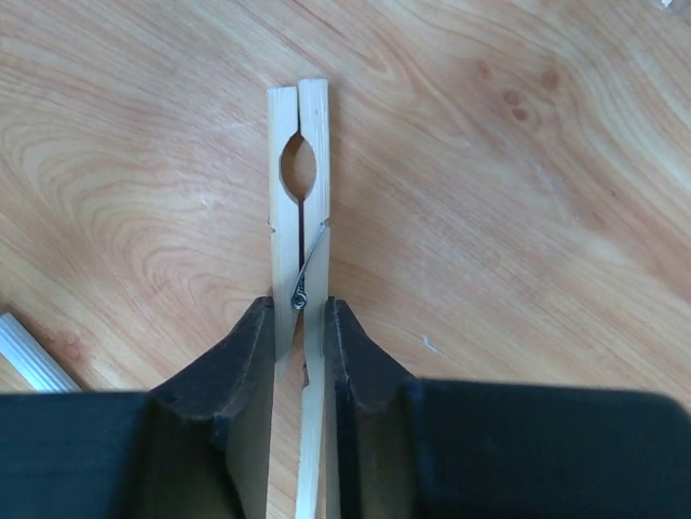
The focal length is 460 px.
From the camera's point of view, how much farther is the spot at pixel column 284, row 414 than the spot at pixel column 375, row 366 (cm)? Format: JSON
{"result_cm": 7.1}
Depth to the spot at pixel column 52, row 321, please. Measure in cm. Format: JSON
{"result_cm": 15.5}
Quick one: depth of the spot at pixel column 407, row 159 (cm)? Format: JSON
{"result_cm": 13.9}
